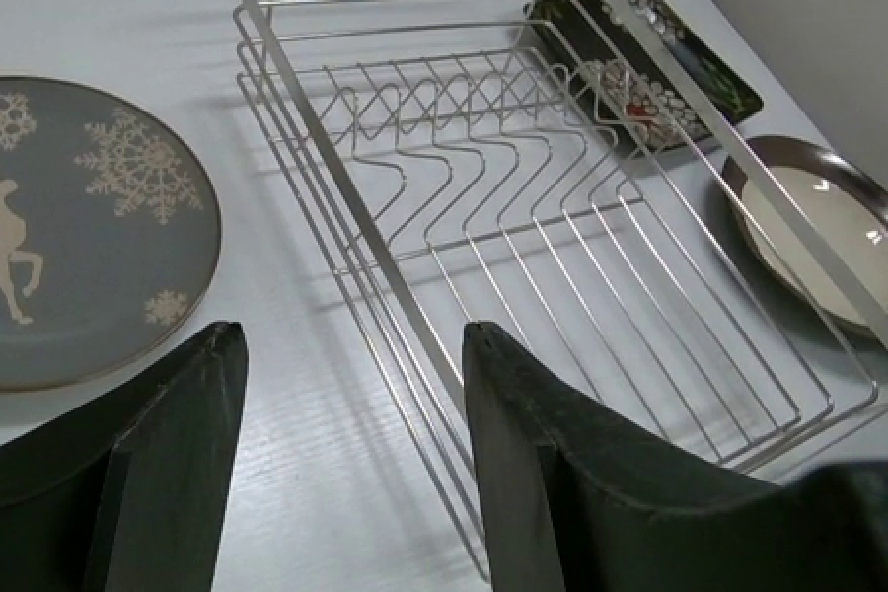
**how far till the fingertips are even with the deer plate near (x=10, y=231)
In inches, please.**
7.8 in more.

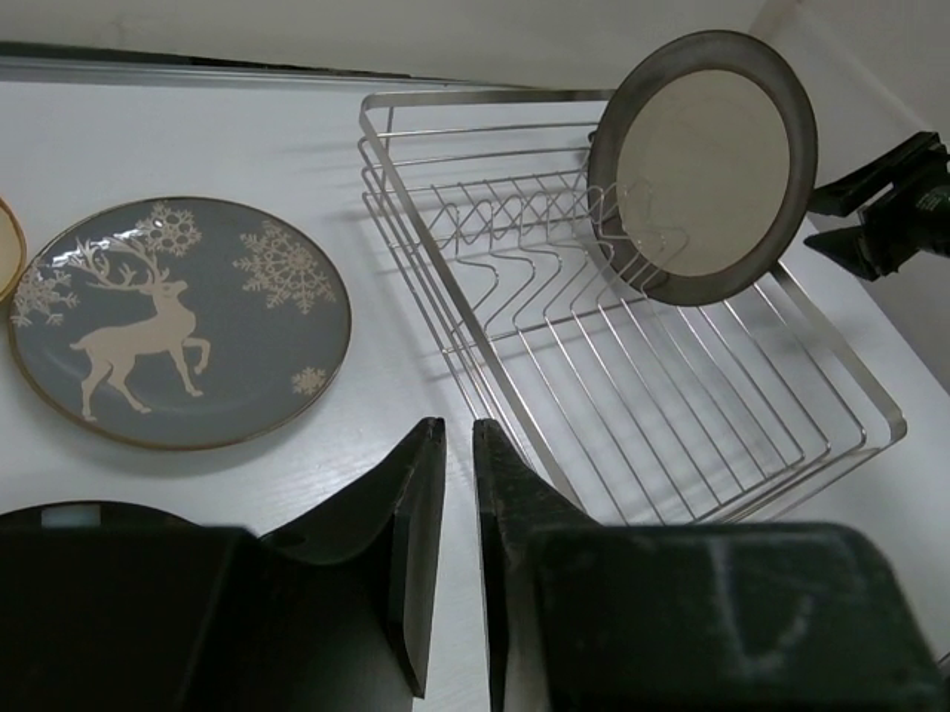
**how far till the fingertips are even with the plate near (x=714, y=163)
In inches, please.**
13.6 in more.

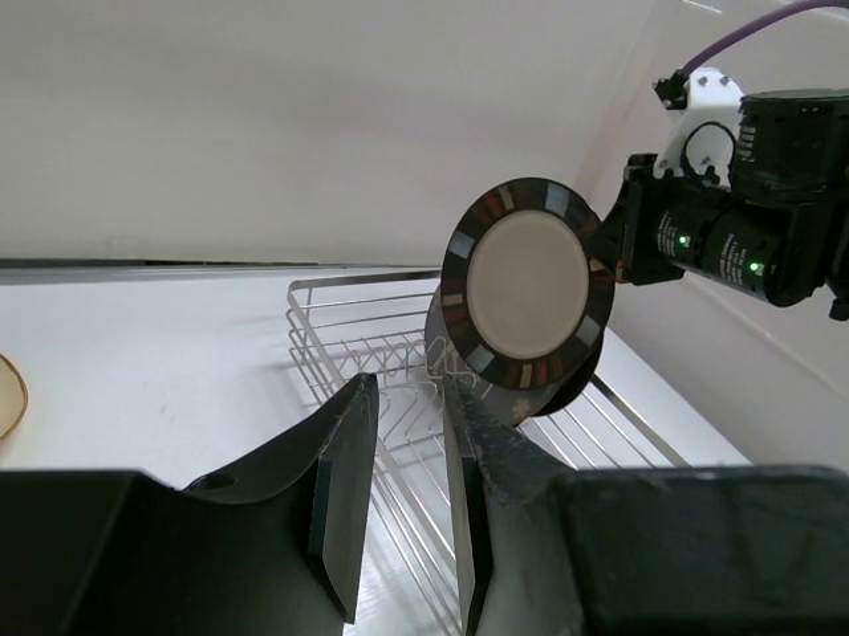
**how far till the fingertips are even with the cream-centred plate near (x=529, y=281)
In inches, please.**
11.7 in more.

